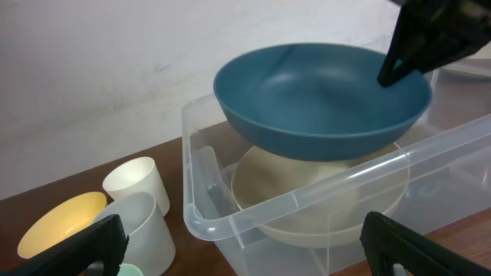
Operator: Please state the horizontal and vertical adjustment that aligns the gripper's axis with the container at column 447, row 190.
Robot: 18.4 centimeters to the right, 6.9 centimeters down
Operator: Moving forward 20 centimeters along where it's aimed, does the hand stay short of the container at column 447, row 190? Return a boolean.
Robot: false
